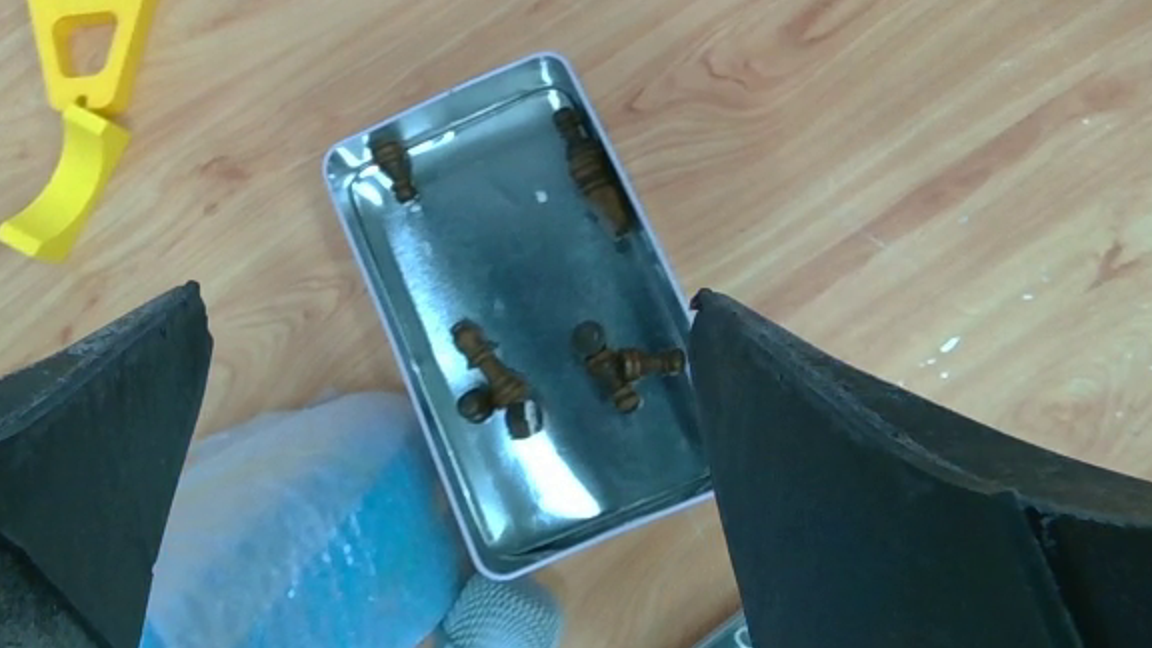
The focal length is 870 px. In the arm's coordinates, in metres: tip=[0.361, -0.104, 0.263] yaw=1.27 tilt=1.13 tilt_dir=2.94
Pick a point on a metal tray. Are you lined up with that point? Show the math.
Metal tray: at (501, 255)
Spot straight below the gripper: (551, 374)
Offset right in the picture ≈ -0.023 m
Offset up in the picture ≈ 0.055 m
Picture right, in the arm's axes = (cos(yaw), sin(yaw)) = (cos(1.27), sin(1.27)) = (0.296, 0.955)
Picture up, in the arm's axes = (-sin(yaw), cos(yaw)) = (-0.955, 0.296)
Move = offset right × picture right + offset up × picture up = -0.023 × (0.296, 0.955) + 0.055 × (-0.955, 0.296) = (-0.059, -0.006) m
Target = tip + move = (0.361, -0.104) + (-0.059, -0.006) = (0.302, -0.110) m
Length of the move = √((-0.059)² + (-0.006)²) = 0.059 m
Lined up (within 0.02 m)? 0.059 ≥ 0.02, so no
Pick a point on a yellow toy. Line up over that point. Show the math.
Yellow toy: at (43, 231)
Spot straight below the gripper: (551, 374)
Offset right in the picture ≈ -0.245 m
Offset up in the picture ≈ 0.066 m
Picture right, in the arm's axes = (cos(yaw), sin(yaw)) = (cos(1.27), sin(1.27)) = (0.296, 0.955)
Picture up, in the arm's axes = (-sin(yaw), cos(yaw)) = (-0.955, 0.296)
Move = offset right × picture right + offset up × picture up = -0.245 × (0.296, 0.955) + 0.066 × (-0.955, 0.296) = (-0.136, -0.214) m
Target = tip + move = (0.361, -0.104) + (-0.136, -0.214) = (0.225, -0.318) m
Length of the move = √((-0.136)² + (-0.214)²) = 0.254 m
Lined up before moving (within 0.02 m)? 0.254 ≥ 0.02, so no
